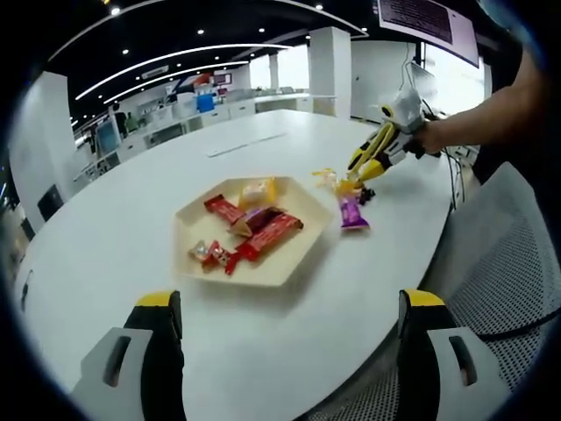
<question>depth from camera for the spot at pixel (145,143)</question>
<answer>The depth is 163.0 centimetres.</answer>
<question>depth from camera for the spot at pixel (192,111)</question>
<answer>The depth is 197.6 centimetres.</answer>
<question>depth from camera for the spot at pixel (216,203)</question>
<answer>The depth is 28.0 centimetres.</answer>
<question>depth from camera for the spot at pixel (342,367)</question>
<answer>The depth is 11.2 centimetres.</answer>
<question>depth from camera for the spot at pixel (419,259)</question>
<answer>The depth is 19.2 centimetres.</answer>
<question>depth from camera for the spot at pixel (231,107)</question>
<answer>The depth is 217.4 centimetres.</answer>
